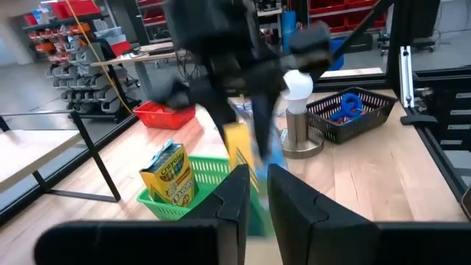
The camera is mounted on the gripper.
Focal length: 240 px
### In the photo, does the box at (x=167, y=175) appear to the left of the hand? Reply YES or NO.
YES

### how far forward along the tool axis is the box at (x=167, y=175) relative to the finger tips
205 mm

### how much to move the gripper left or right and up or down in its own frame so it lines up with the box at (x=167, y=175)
112 mm left, 116 mm down

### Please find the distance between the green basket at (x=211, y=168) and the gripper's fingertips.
301 mm

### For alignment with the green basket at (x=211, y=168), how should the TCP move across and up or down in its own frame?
55 mm left, 136 mm down

